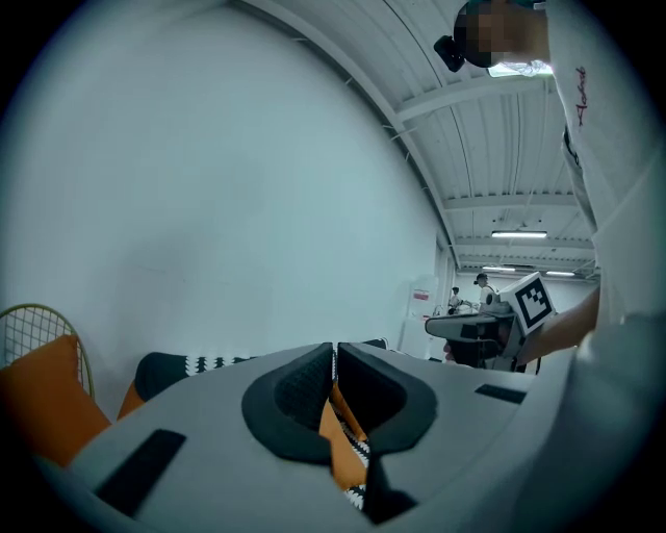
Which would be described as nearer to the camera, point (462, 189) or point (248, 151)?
point (248, 151)

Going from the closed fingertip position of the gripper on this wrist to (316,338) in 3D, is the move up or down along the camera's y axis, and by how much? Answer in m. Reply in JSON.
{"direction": "down", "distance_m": 0.374}

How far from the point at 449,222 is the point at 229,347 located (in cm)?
366.4

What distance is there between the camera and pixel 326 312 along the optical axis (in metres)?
0.86

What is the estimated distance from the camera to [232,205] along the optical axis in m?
0.53

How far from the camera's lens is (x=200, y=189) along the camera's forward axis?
0.44 meters

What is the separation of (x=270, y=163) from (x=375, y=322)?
126.7cm

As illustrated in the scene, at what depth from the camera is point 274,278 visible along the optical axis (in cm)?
65.7

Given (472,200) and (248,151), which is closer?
(248,151)

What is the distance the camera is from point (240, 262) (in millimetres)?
562

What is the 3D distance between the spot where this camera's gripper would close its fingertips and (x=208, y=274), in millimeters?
587

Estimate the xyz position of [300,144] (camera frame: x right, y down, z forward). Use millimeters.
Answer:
(-178, -625, 717)

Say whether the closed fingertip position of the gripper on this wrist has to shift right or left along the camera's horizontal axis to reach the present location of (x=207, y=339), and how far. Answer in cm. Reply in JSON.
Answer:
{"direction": "left", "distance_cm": 47.6}

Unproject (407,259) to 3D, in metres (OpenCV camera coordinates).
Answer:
(0.796, -0.018, 1.613)

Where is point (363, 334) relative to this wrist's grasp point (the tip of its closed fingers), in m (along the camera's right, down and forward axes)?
(0.216, 0.494, 0.993)

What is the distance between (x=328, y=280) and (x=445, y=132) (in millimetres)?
2040

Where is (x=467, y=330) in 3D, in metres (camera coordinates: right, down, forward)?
(0.204, 0.105, 0.185)

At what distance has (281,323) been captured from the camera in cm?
67.6

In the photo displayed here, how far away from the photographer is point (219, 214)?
49.7 cm

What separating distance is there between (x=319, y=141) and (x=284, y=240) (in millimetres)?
652

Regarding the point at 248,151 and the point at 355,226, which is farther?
the point at 355,226

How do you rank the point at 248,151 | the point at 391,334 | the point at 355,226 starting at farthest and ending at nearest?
the point at 391,334, the point at 355,226, the point at 248,151

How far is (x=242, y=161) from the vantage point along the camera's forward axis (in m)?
0.54

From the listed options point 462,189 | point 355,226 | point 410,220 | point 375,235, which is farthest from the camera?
point 462,189

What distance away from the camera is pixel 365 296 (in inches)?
43.49

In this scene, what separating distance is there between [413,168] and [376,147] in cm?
94.5

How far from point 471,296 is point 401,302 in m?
4.60
